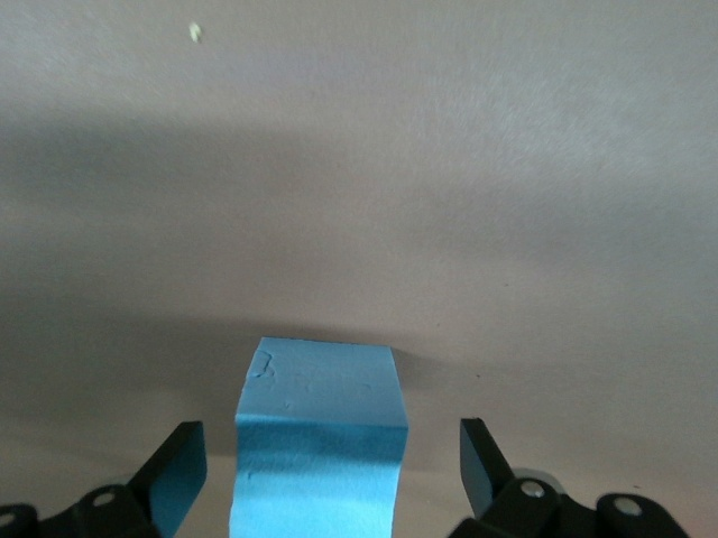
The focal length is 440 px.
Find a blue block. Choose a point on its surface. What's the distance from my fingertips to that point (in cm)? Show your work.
Where the fingertips would meet: pixel (333, 428), depth ≈ 16.4 cm
Blue block: pixel (322, 426), depth ≈ 13.9 cm
Forward = object depth − fingertip depth = 13.9 − 16.4 = -2.5 cm
Right of the fingertips ≈ -0.2 cm
Down from the fingertips ≈ -1.0 cm
Distance = √(forward² + right² + down²) = √((-2.5)² + (-0.2)² + (-1.0)²) = 2.7 cm
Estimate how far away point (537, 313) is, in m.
0.20
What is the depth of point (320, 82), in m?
0.17
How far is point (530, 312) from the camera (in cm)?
20.1
